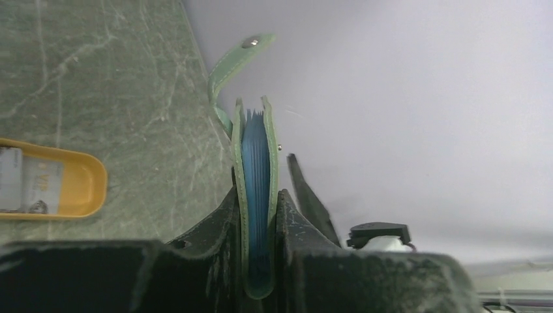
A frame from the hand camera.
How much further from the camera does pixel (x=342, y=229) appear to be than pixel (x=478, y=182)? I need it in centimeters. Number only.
14.6
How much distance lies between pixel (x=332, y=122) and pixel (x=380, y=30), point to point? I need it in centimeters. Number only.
23.6
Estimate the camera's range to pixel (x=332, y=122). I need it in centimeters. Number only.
73.1
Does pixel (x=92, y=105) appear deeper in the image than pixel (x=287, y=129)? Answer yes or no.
No.
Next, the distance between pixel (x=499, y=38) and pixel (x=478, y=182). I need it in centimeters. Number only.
30.7
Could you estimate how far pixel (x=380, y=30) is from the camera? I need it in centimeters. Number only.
63.5
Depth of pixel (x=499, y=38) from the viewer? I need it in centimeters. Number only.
55.3
